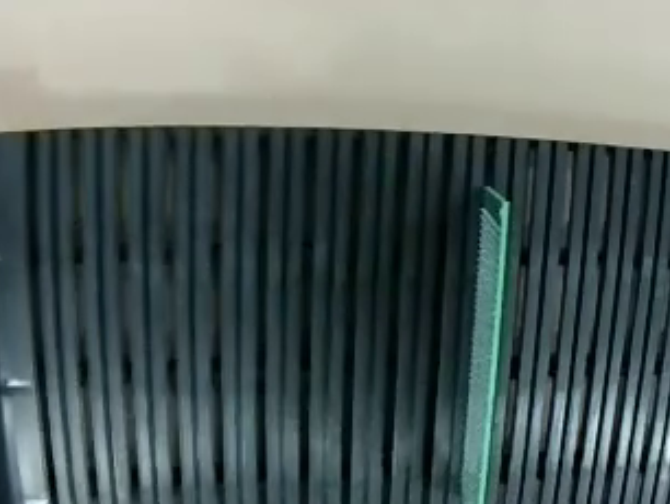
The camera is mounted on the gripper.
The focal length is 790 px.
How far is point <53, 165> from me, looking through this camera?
About 25.6 centimetres.

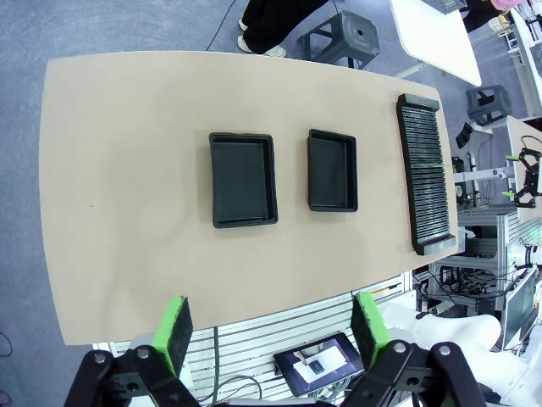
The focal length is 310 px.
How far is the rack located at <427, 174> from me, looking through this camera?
About 85.8 centimetres.

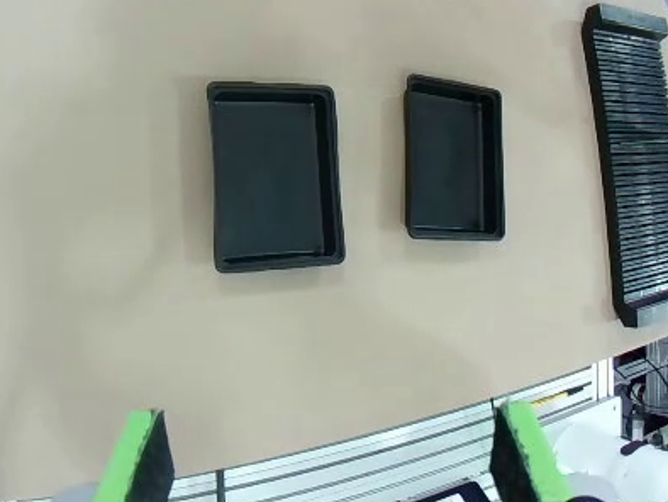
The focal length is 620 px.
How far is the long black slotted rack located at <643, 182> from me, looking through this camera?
About 85.3 centimetres.

